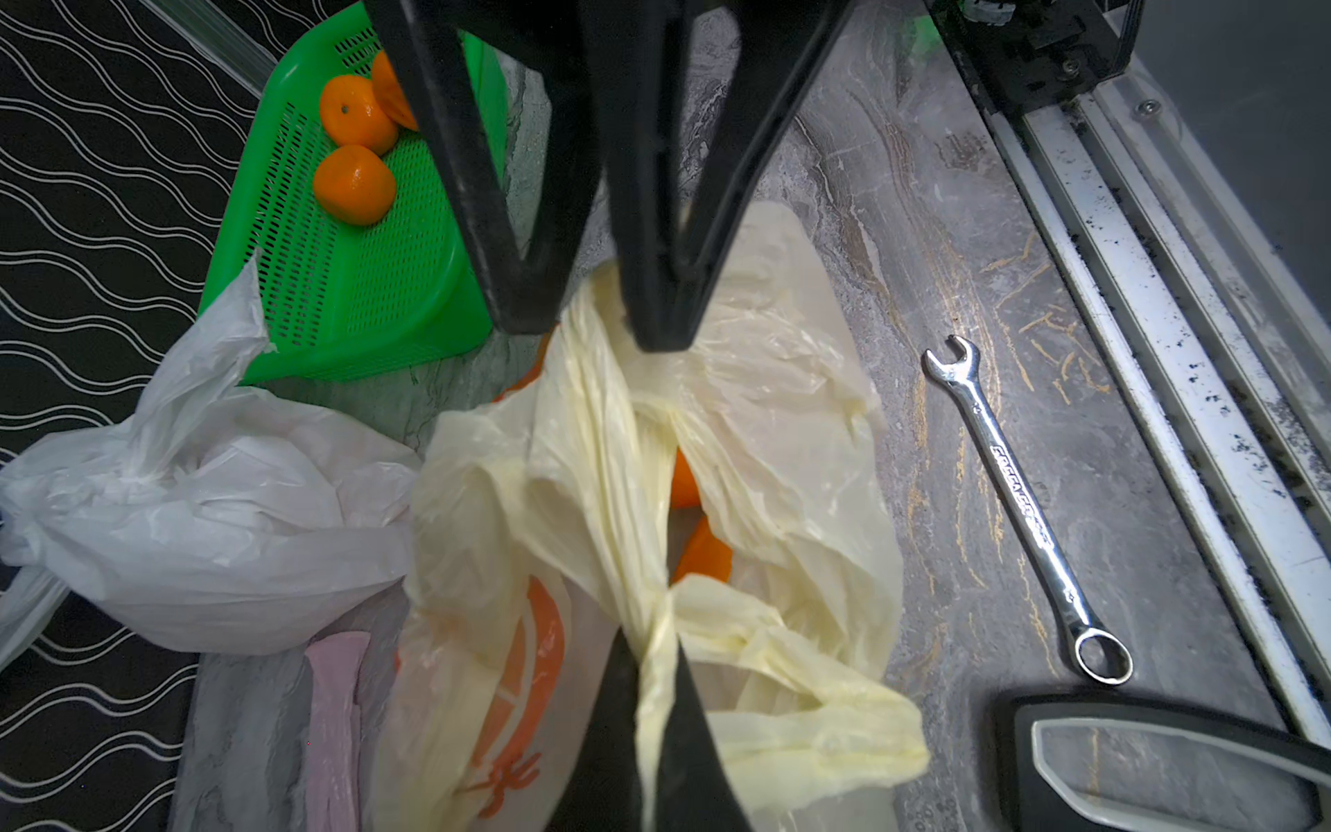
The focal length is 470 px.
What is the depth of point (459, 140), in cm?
9.1
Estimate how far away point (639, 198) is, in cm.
7.3
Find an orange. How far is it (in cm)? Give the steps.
Location: (353, 116)
Edge pixels: (329, 134), (378, 104)
Size in the image = sqrt((378 - 329)**2 + (134 - 104)**2) = 57 px
Real size ~ 6.2 cm
Depth = focal length * real size / size in the image = 470 * 6.2 / 57 = 51.1 cm
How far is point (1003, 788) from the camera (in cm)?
22.5
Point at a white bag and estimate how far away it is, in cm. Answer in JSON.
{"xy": [219, 515], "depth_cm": 25.0}
